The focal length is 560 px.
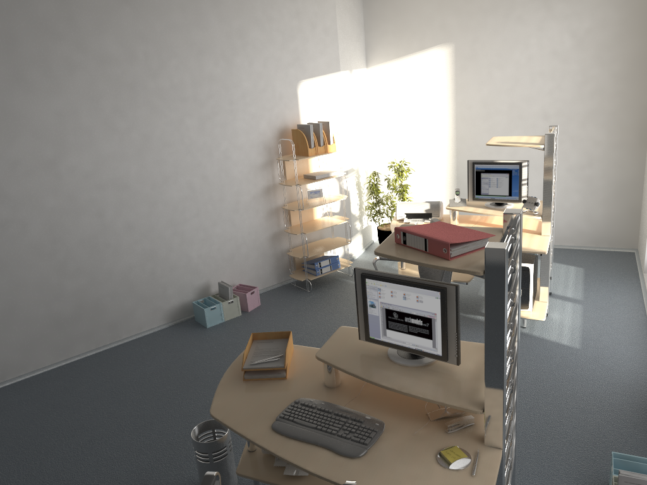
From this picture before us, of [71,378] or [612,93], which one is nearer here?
[71,378]

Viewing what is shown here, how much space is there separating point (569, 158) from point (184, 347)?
4458mm

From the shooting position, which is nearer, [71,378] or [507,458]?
[507,458]

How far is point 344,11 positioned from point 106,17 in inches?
102

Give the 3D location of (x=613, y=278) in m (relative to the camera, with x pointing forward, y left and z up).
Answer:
(5.46, -2.83, -0.35)

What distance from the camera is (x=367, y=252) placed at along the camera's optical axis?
269 inches

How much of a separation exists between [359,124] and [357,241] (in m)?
1.39

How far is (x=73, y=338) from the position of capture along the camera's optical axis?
4780 millimetres

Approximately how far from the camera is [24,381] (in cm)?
453

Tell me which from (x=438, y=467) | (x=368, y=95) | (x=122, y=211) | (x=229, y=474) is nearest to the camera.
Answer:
(x=438, y=467)

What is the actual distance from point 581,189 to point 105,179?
4.87 metres

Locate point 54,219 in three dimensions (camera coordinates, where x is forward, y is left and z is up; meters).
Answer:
(4.51, 2.16, 0.19)

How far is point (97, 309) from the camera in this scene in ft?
16.0

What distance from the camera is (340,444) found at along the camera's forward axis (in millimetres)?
2286

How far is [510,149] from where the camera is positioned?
6312 mm

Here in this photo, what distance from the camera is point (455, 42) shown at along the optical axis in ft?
20.3

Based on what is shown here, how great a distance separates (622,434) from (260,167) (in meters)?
3.83

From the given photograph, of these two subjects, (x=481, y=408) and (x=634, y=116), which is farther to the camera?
(x=634, y=116)

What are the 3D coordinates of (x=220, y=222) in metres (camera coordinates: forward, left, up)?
(5.45, 1.01, 0.19)

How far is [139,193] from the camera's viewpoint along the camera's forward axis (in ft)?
16.1

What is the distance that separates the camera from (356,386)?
2720 millimetres

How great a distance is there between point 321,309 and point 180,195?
169 centimetres

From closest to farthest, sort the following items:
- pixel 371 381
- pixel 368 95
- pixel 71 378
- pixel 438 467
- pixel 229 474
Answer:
pixel 438 467 → pixel 371 381 → pixel 229 474 → pixel 71 378 → pixel 368 95
